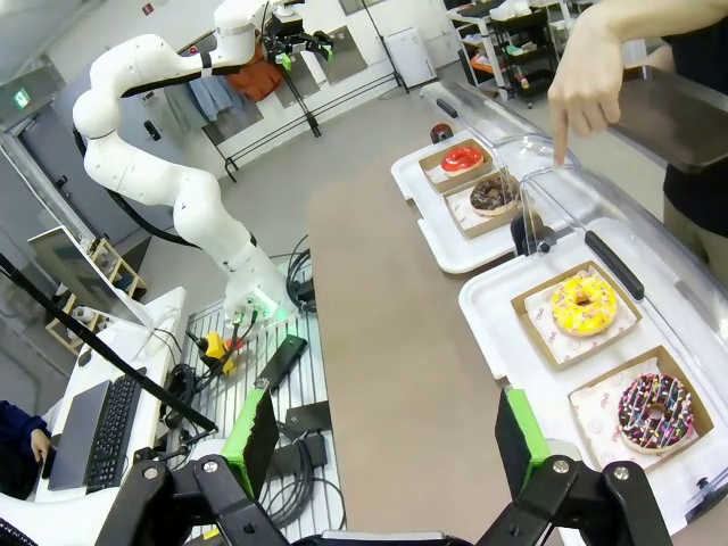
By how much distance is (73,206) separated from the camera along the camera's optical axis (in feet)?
13.280

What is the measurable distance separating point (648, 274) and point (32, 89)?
186.14 inches

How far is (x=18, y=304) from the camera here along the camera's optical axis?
2.301 m

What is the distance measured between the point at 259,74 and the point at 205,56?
11.298ft

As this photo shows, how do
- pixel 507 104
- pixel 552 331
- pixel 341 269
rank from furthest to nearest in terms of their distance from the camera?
1. pixel 507 104
2. pixel 341 269
3. pixel 552 331

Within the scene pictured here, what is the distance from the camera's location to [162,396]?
67.0 centimetres

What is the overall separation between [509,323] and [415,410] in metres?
0.180

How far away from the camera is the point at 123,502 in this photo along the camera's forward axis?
0.077 m

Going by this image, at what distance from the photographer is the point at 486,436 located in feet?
1.560

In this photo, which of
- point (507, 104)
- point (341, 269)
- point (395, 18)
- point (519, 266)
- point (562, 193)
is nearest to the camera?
point (562, 193)

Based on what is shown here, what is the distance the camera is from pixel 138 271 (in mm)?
3861

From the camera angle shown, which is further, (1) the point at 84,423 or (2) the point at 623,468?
(1) the point at 84,423

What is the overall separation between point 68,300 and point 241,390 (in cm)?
210.9

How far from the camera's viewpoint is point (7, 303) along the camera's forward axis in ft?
7.160

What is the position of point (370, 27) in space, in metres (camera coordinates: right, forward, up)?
(0.066, 3.632, 2.570)

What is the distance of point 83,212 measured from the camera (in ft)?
13.620

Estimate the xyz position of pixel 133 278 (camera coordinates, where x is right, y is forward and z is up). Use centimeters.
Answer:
(-209.9, 337.7, 3.9)

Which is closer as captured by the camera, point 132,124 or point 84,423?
point 84,423

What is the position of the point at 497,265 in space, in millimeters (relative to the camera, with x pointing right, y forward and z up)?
(221, 659, 28)

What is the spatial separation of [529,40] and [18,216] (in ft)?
13.954

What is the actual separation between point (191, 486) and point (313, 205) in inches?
40.51

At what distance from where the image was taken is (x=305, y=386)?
0.859m

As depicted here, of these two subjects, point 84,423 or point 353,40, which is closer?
point 84,423
